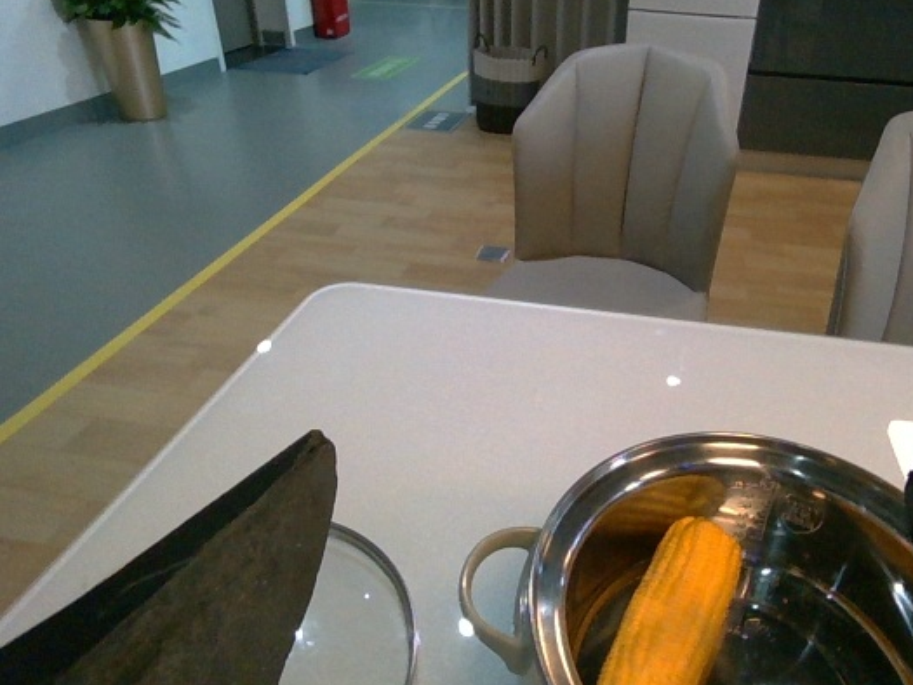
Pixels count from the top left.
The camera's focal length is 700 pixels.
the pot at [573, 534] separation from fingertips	28 cm
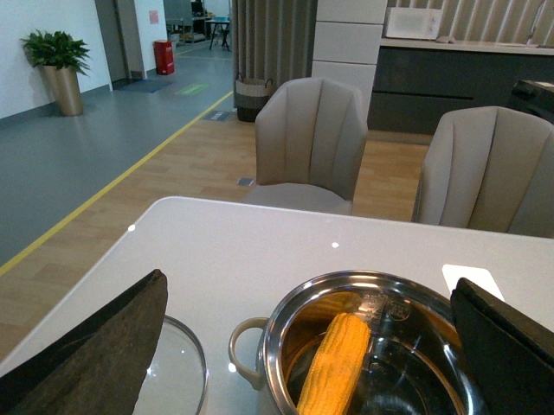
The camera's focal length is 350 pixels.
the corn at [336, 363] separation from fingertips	30 cm
